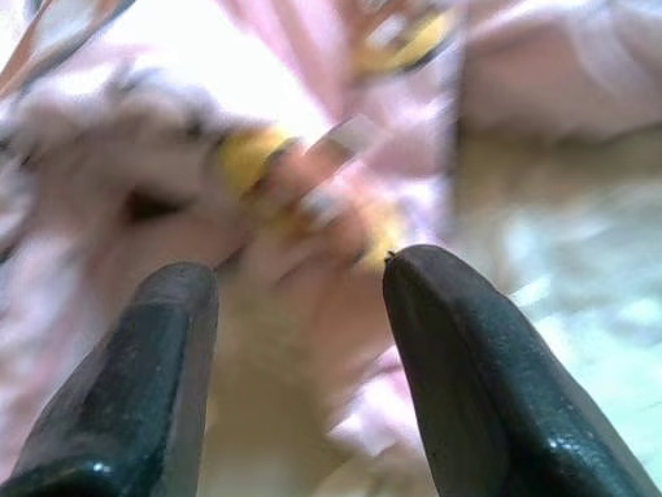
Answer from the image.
What's the camera's distance to the point at (627, 283), in mm? Roughly is fine. Just the number.
Answer:
265
Give me the range from the camera to the point at (491, 62). I need it in mm. Roughly is fine. Just the number.
Answer:
243
Depth of the point at (43, 261) from the viewer, in mm? Roughly is fine. Just the number.
Answer:
174
Tell me the distance between the point at (491, 62) and the point at (627, 283). I need it in mm. Roughly is fine. Just the number.
Answer:
128
